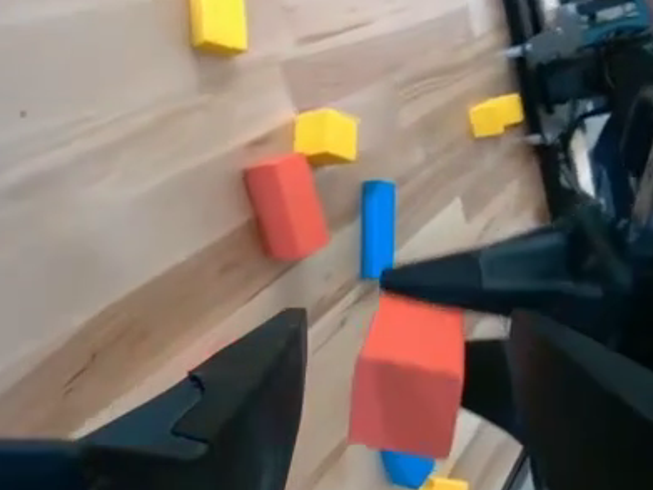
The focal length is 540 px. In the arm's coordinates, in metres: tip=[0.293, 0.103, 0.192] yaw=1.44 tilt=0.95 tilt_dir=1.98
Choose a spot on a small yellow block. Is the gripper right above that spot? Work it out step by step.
Small yellow block: pixel (326, 129)
Where the gripper would land: (35, 309)
Offset right in the image ≈ 0.157 m
Offset up in the image ≈ 0.115 m
Image right, in the arm's axes = (cos(yaw), sin(yaw)) = (cos(1.44), sin(1.44)) = (0.130, 0.991)
Image up, in the arm's axes = (-sin(yaw), cos(yaw)) = (-0.991, 0.130)
Move = offset right × image right + offset up × image up = 0.157 × (0.130, 0.991) + 0.115 × (-0.991, 0.130) = (-0.094, 0.171) m
Goal = tip + move = (0.293, 0.103) + (-0.094, 0.171) = (0.199, 0.274) m
Distance to move = √((-0.094)² + 0.171²) = 0.195 m
Lined up (within 0.02 m)? 0.195 ≥ 0.02, so no
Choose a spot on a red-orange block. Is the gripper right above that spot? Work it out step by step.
Red-orange block: pixel (411, 357)
Where the gripper would land: (35, 309)
Offset right in the image ≈ 0.034 m
Offset up in the image ≈ -0.009 m
Image right, in the arm's axes = (cos(yaw), sin(yaw)) = (cos(1.44), sin(1.44)) = (0.130, 0.991)
Image up, in the arm's axes = (-sin(yaw), cos(yaw)) = (-0.991, 0.130)
Move = offset right × image right + offset up × image up = 0.034 × (0.130, 0.991) + (-0.009) × (-0.991, 0.130) = (0.013, 0.033) m
Goal = tip + move = (0.293, 0.103) + (0.013, 0.033) = (0.306, 0.136) m
Distance to move = √(0.013² + 0.033²) = 0.035 m
Lined up (within 0.02 m)? 0.035 ≥ 0.02, so no
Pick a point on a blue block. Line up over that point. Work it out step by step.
Blue block: pixel (378, 189)
Where the gripper would land: (35, 309)
Offset right in the image ≈ 0.232 m
Offset up in the image ≈ 0.086 m
Image right, in the arm's axes = (cos(yaw), sin(yaw)) = (cos(1.44), sin(1.44)) = (0.130, 0.991)
Image up, in the arm's axes = (-sin(yaw), cos(yaw)) = (-0.991, 0.130)
Move = offset right × image right + offset up × image up = 0.232 × (0.130, 0.991) + 0.086 × (-0.991, 0.130) = (-0.055, 0.241) m
Goal = tip + move = (0.293, 0.103) + (-0.055, 0.241) = (0.238, 0.344) m
Distance to move = √((-0.055)² + 0.241²) = 0.247 m
Already lined up (within 0.02 m)? 0.247 ≥ 0.02, so no
